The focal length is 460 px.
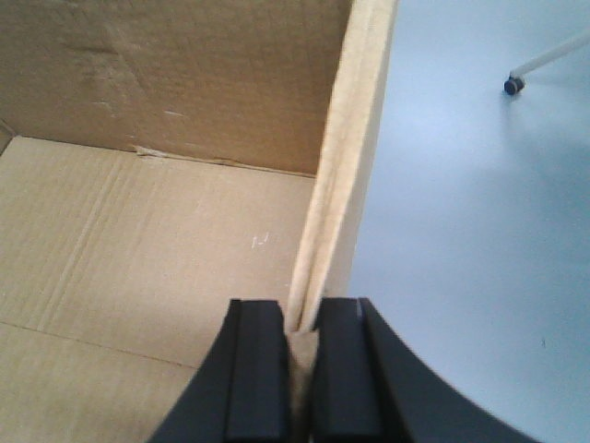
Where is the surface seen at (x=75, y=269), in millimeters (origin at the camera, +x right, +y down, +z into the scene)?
(-158, 46, 330)

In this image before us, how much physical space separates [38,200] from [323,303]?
0.328 metres

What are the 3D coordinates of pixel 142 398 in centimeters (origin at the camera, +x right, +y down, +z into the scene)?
(-9.5, 12.1, 28.8)

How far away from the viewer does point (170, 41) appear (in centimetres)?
24.7

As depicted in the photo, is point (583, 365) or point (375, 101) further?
point (583, 365)

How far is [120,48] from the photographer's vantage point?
0.264 metres

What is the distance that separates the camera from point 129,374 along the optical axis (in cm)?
29.6

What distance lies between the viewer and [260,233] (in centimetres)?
33.0

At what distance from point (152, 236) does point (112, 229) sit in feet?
0.105

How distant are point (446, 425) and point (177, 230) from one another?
291mm

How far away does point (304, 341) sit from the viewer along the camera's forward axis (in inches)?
3.94

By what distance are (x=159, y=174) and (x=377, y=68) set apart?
0.268 metres

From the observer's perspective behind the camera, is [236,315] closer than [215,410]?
No

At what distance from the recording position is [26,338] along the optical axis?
0.312 metres

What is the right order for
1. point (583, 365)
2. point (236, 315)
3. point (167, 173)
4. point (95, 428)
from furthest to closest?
point (583, 365)
point (167, 173)
point (95, 428)
point (236, 315)

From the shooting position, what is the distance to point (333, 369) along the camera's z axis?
8.8 centimetres

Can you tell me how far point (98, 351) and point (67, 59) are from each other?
0.615 feet

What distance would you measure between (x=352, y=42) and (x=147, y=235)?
256 mm

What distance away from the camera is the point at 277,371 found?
0.282 ft

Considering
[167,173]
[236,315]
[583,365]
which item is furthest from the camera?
[583,365]

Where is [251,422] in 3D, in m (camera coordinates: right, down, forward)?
(-0.007, 0.035, 0.074)

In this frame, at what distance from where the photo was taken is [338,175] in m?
0.116

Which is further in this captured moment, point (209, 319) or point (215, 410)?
point (209, 319)
